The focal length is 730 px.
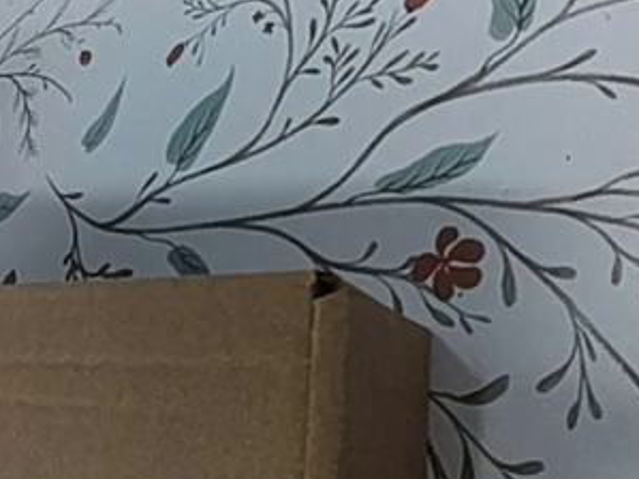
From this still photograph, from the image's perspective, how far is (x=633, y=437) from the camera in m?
0.119

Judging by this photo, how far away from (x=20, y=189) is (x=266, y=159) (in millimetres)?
116

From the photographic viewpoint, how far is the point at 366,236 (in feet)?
0.530

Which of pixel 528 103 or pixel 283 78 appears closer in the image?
pixel 528 103

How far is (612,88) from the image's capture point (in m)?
0.136

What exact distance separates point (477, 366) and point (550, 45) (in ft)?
0.225

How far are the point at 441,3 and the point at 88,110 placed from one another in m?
0.128

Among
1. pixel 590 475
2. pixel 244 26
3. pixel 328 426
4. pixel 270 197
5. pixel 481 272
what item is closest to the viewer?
pixel 328 426

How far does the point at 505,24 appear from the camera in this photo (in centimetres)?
15.3

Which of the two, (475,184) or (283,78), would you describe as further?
(283,78)

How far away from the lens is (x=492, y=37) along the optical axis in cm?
15.5

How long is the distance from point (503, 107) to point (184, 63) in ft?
0.341

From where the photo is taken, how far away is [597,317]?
12.9cm

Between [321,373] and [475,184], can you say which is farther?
[475,184]

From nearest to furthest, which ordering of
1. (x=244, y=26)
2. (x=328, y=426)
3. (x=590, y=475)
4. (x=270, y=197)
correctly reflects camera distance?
(x=328, y=426)
(x=590, y=475)
(x=270, y=197)
(x=244, y=26)

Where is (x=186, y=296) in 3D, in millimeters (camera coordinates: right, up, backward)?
(-21, -9, -113)

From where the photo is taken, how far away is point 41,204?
23.9cm

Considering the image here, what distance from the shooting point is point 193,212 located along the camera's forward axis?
0.637 ft

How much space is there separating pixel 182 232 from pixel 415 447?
0.305 feet

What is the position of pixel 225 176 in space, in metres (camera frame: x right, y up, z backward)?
(-0.025, 0.017, -0.191)

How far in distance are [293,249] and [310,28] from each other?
59 mm

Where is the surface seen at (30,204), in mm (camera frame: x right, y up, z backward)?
(-101, 12, -243)

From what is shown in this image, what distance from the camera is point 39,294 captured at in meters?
0.127
